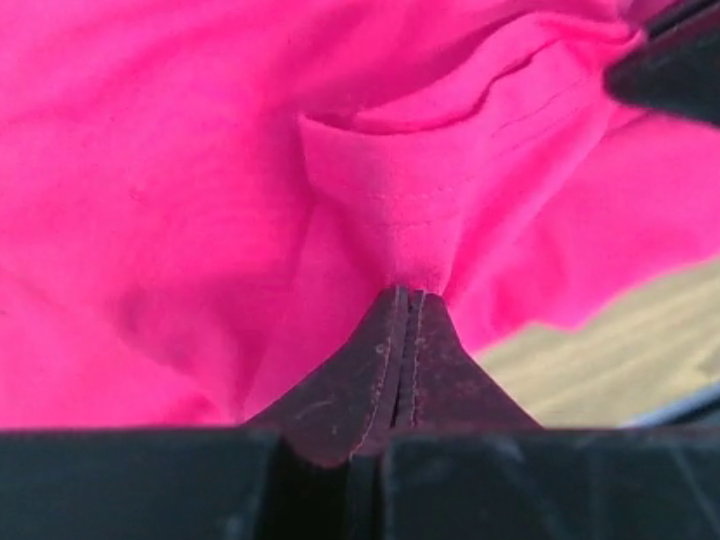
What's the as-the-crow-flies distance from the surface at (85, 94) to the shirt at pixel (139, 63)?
roughly 15 millimeters

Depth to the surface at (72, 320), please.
About 194 millimeters.

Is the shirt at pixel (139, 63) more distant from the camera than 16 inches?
No

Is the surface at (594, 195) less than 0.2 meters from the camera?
No

